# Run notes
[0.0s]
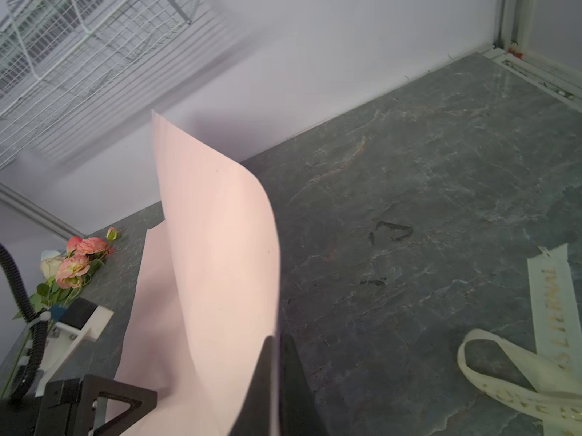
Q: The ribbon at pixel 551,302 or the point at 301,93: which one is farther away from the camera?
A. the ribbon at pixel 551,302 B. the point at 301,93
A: B
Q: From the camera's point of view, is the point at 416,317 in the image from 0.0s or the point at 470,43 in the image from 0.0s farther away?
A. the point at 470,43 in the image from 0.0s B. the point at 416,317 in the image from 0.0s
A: A
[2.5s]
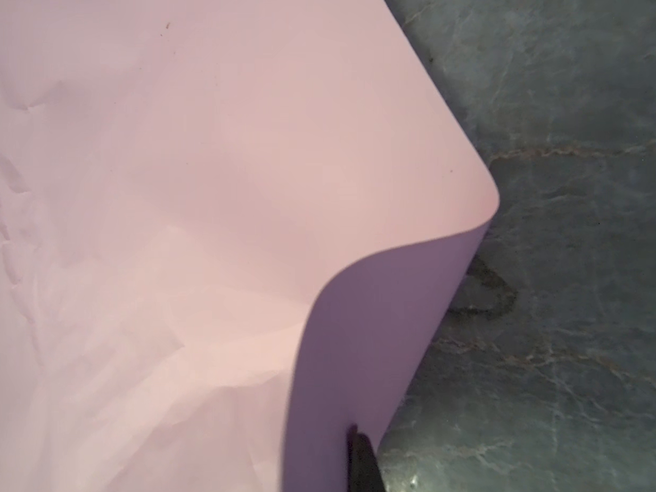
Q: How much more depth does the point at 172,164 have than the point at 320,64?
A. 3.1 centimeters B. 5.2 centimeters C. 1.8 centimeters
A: A
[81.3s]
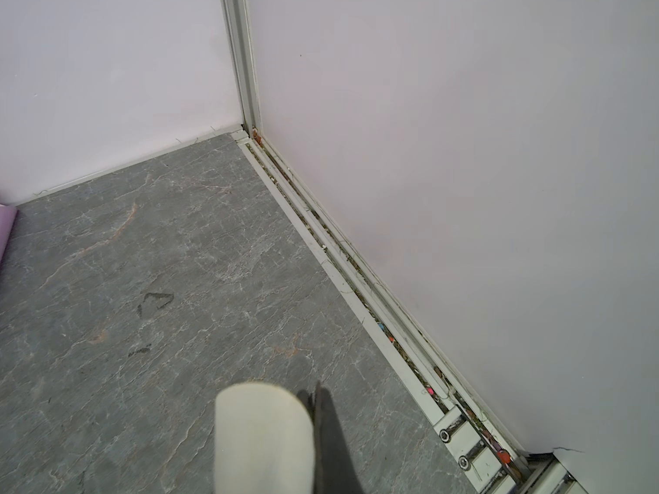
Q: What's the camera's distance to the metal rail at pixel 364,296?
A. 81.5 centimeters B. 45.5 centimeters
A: B
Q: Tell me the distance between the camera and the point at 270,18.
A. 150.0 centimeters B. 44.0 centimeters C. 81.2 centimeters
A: B
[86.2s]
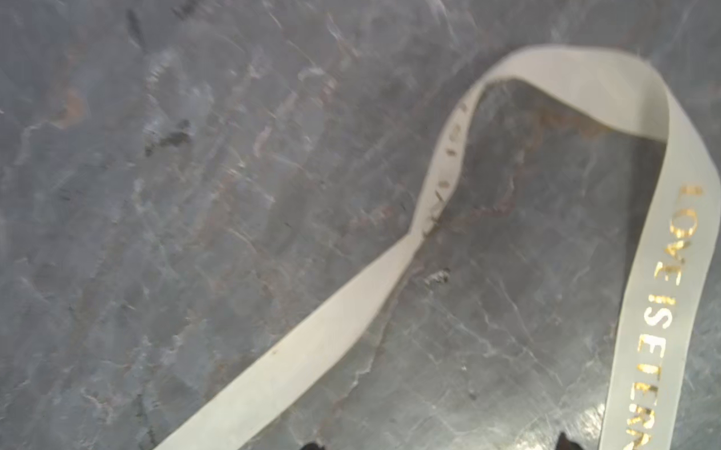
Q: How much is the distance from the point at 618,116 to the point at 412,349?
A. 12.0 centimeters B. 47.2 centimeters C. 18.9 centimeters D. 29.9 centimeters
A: A
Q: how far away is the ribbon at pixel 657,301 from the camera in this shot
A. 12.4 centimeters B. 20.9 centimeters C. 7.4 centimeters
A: A
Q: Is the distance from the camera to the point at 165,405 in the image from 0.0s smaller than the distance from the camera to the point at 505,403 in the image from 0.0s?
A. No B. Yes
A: A
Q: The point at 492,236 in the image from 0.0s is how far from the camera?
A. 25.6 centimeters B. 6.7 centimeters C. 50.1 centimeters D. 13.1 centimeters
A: A
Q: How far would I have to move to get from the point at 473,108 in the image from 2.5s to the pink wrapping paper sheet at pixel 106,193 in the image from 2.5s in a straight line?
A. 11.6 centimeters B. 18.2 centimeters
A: B
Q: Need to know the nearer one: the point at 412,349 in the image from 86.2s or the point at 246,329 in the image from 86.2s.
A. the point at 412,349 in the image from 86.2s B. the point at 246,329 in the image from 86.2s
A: A
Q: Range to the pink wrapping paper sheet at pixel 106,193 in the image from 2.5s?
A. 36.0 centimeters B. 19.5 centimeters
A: B
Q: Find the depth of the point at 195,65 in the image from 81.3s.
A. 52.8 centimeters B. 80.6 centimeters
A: A
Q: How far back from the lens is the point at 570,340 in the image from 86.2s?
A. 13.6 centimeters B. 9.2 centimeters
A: A
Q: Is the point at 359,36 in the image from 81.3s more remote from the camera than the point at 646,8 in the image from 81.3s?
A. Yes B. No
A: A
